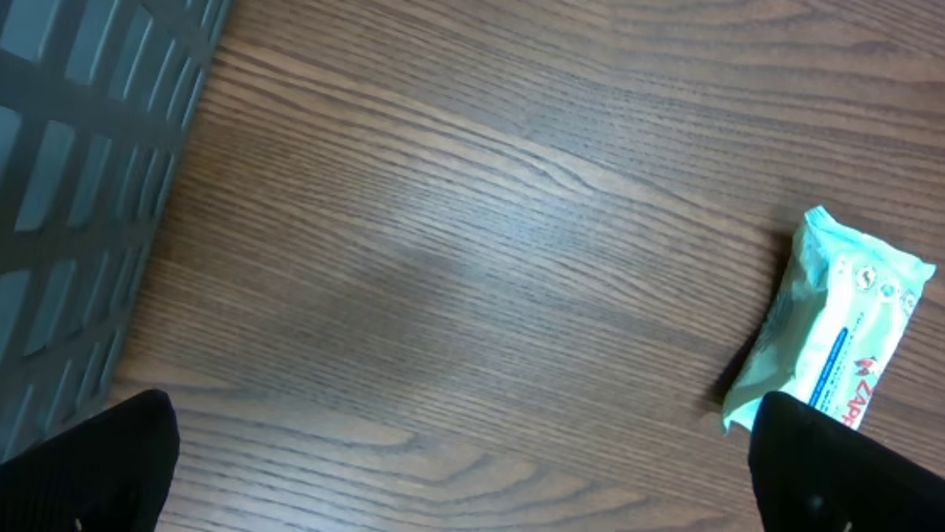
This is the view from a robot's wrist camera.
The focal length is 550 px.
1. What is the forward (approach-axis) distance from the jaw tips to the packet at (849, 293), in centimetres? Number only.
16.1
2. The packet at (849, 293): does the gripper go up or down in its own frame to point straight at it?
down
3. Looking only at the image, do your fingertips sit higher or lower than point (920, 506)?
higher
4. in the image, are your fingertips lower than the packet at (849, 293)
yes
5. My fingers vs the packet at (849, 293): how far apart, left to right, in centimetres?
right: 19.8
